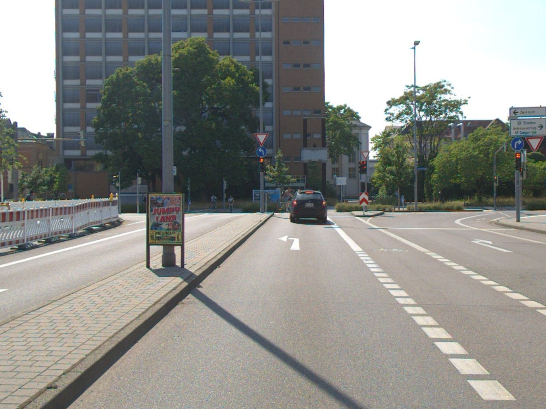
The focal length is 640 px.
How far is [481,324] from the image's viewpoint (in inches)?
291

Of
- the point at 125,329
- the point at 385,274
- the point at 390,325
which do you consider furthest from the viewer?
the point at 385,274

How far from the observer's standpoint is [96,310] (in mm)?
7402

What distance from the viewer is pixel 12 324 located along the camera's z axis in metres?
6.62

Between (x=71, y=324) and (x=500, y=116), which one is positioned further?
(x=500, y=116)

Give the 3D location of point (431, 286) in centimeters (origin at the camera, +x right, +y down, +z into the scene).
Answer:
(258, 128, 1035)

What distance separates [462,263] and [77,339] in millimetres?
9550

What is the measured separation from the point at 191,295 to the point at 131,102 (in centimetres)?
6897

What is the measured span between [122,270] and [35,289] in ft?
4.77

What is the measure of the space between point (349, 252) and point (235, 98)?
208 feet

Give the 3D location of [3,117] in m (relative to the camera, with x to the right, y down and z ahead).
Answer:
(-11.98, -3.72, 29.12)

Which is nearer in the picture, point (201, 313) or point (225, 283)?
point (201, 313)

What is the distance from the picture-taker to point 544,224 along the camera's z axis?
2610 cm

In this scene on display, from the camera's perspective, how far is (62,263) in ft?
45.8

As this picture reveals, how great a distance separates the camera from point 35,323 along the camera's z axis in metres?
6.75

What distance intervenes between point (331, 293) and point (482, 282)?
2.89m

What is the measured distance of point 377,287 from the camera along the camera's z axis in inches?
401

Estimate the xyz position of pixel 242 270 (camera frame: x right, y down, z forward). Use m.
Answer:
(-0.58, 1.19, 12.28)

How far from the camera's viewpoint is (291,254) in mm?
15115

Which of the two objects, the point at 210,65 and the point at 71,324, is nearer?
the point at 71,324

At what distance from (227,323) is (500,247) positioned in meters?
12.0

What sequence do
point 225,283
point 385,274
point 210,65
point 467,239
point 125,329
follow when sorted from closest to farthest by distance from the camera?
point 125,329, point 225,283, point 385,274, point 467,239, point 210,65

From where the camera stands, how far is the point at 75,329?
646 cm
